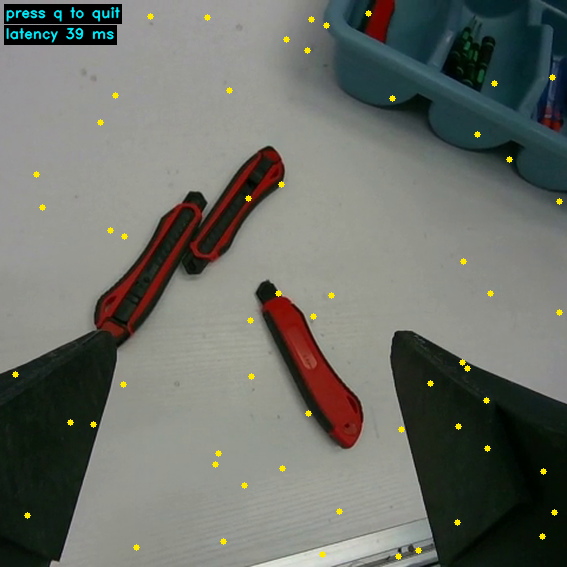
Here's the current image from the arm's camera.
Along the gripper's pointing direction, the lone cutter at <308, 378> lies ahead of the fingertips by 10.7 cm.
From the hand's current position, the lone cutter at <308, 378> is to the right.
